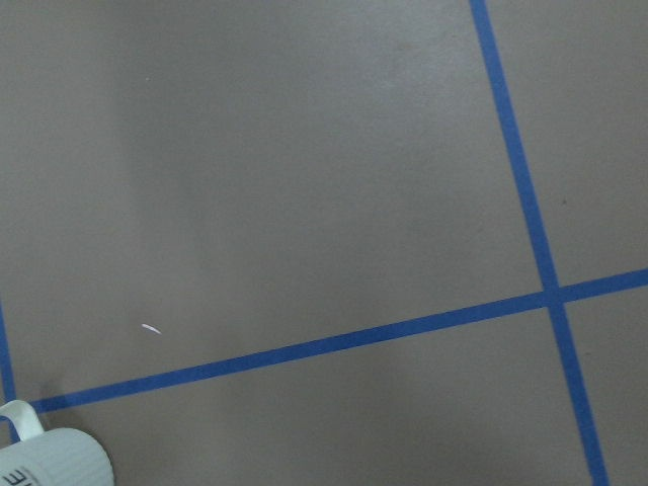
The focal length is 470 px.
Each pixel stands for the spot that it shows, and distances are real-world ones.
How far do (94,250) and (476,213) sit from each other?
0.274m

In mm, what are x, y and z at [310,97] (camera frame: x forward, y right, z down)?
(329, -11, -101)

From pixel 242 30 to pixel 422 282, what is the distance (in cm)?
22.2

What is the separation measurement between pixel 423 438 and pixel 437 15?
0.282 m

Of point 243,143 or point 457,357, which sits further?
point 243,143

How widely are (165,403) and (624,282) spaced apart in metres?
0.314

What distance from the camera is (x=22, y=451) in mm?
288

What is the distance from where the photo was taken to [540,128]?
0.304m

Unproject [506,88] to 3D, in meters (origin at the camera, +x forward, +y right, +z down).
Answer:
(0.309, 0.120, -0.101)

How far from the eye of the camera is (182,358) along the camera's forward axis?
0.330 metres

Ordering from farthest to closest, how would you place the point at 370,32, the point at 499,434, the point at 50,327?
the point at 50,327 > the point at 370,32 > the point at 499,434

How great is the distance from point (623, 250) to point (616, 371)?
0.245 feet

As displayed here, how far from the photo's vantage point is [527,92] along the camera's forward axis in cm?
30.6

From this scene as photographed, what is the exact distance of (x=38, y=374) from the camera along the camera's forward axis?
0.347m

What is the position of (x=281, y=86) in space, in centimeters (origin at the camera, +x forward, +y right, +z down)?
(33.3, -3.1, -11.0)

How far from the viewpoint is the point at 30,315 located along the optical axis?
1.151 feet

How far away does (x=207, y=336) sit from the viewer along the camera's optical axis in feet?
1.079

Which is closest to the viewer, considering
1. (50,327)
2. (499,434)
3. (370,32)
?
(499,434)

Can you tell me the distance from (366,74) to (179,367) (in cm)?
24.3

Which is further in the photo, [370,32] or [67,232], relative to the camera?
[67,232]

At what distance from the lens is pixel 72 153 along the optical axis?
1.163ft

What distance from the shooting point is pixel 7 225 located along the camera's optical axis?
35.9 cm

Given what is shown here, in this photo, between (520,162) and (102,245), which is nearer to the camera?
(520,162)
